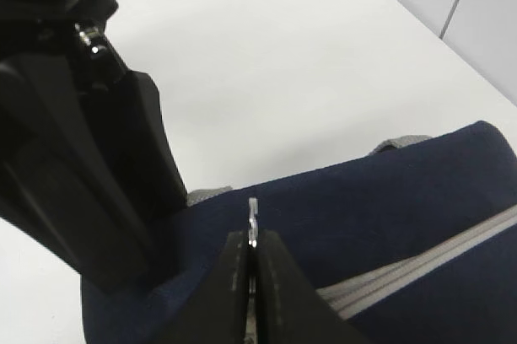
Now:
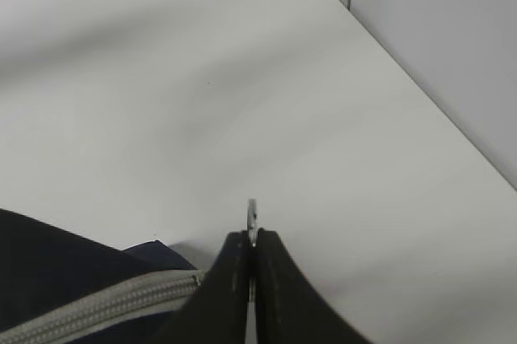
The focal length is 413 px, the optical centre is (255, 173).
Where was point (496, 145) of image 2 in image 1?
out of view
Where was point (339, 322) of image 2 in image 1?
on the gripper
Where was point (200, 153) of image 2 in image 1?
[345, 146]
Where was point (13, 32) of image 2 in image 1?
[157, 44]
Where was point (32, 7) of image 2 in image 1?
[169, 25]
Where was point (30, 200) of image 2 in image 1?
[210, 177]
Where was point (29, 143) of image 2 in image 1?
[197, 134]
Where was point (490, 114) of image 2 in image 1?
out of view
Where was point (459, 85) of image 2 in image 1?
out of view
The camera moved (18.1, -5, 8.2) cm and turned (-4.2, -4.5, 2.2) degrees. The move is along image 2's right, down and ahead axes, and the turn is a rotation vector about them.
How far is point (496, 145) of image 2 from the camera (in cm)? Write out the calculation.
In image 1: out of view, so can't triangulate
Estimated depth ≈ 31.2 cm
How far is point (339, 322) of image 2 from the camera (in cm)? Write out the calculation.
In image 1: it moves with the camera, so can't triangulate
Estimated depth ≈ 7.4 cm
